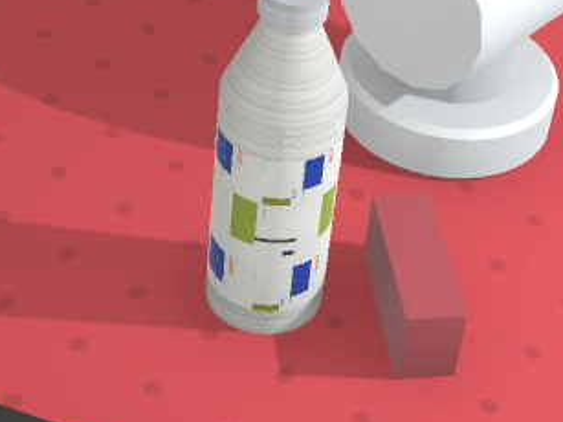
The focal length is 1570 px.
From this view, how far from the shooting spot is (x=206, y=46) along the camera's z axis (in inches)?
36.51

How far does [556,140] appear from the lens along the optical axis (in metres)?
0.889

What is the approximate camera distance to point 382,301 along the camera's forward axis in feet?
2.512

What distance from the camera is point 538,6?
2.658ft

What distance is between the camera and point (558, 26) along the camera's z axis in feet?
3.195

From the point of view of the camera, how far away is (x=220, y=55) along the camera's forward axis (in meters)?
0.922

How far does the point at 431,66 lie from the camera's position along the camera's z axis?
2.668 ft
